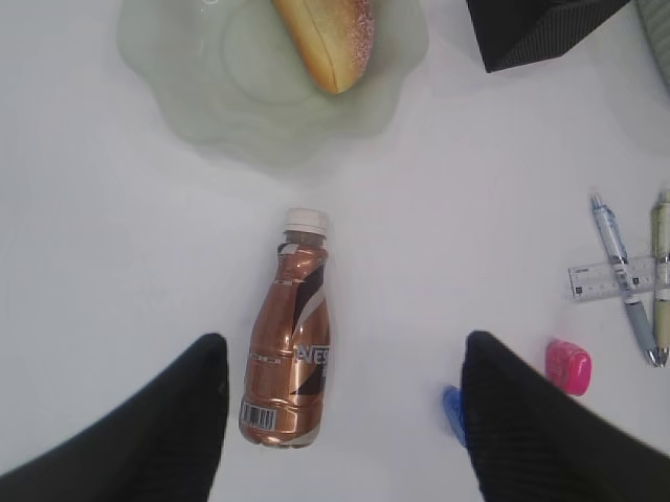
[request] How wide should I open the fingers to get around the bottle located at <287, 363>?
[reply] About 5.2 centimetres.
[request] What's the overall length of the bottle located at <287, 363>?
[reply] About 16.1 centimetres.
